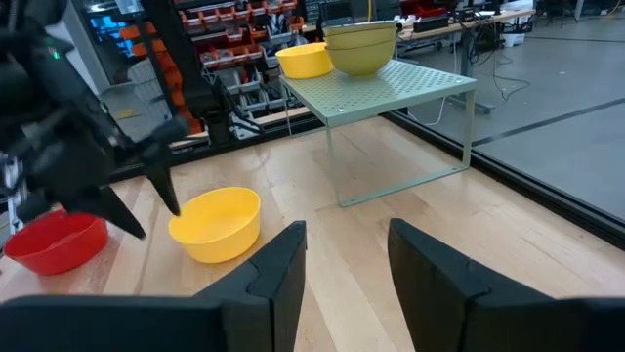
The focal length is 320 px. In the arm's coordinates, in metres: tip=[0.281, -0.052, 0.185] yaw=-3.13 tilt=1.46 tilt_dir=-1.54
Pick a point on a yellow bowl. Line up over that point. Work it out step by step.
Yellow bowl: pixel (216, 229)
Where the gripper would land: below the picture
Gap right in the picture ~ -0.183 m
Gap up in the picture ~ 0.277 m
Picture right, in the arm's axes = (cos(yaw), sin(yaw)) = (cos(-3.13), sin(-3.13)) = (-1.000, -0.012)
Picture up, in the arm's axes = (-sin(yaw), cos(yaw)) = (0.012, -1.000)
Move = gap right * picture right + gap up * picture up = -0.183 * (-1.000, -0.012) + 0.277 * (0.012, -1.000) = (0.186, -0.275) m
Target = tip + move = (0.281, -0.052) + (0.186, -0.275) = (0.467, -0.327) m
Length of the move = sqrt(0.186**2 + (-0.275)**2) = 0.332 m
Lined up already (within 0.02 m)? 0.332 >= 0.02, so no
